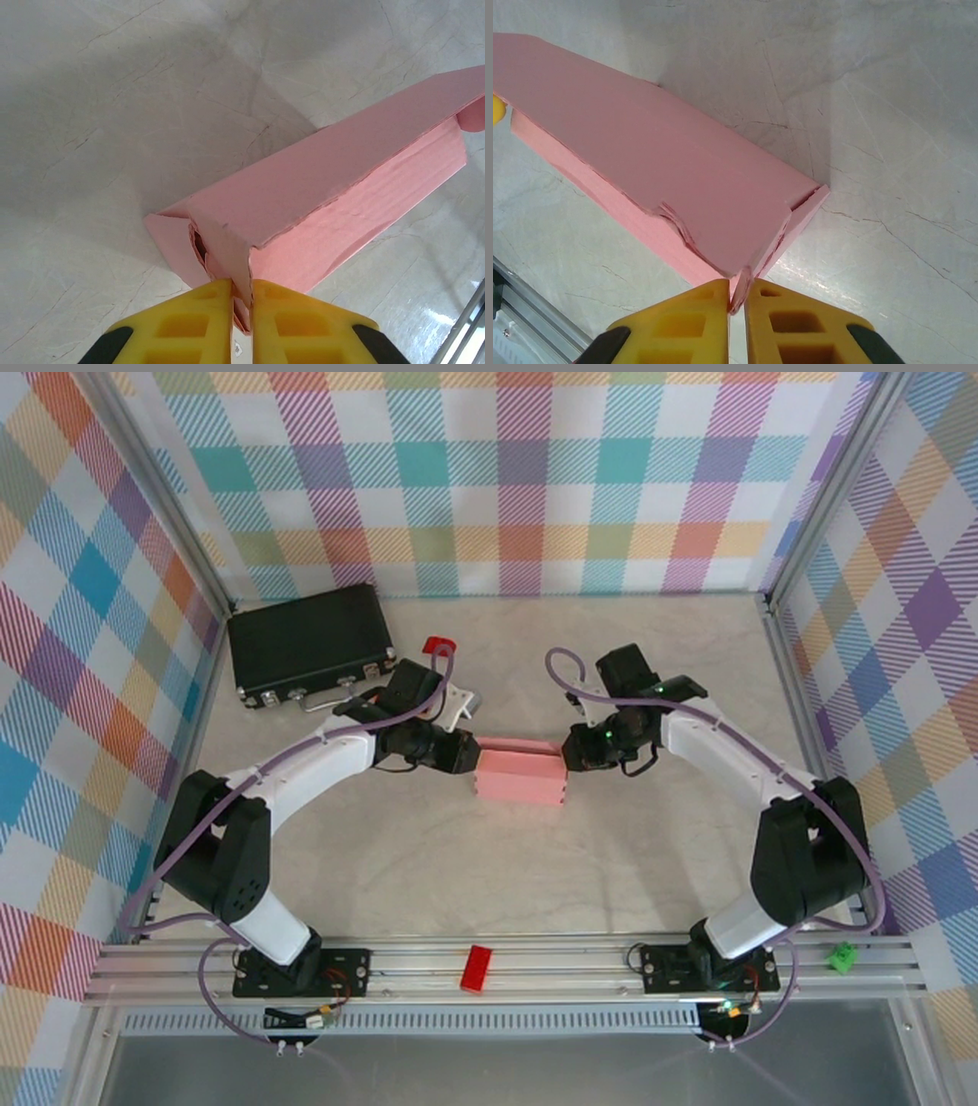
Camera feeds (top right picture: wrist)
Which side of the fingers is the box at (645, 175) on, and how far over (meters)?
Left by 0.029 meters

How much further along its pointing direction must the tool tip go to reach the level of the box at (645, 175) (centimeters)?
1.8 centimeters

